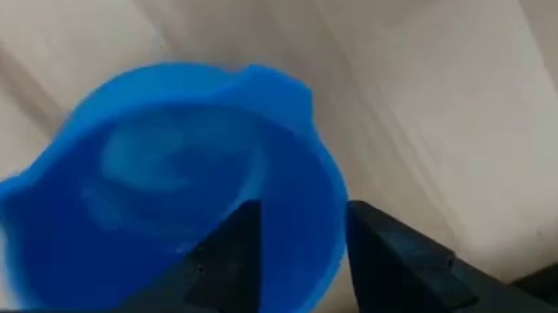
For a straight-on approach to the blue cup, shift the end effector 3.7 cm left and 0.5 cm up.
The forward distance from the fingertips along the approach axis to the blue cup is 4.1 cm.
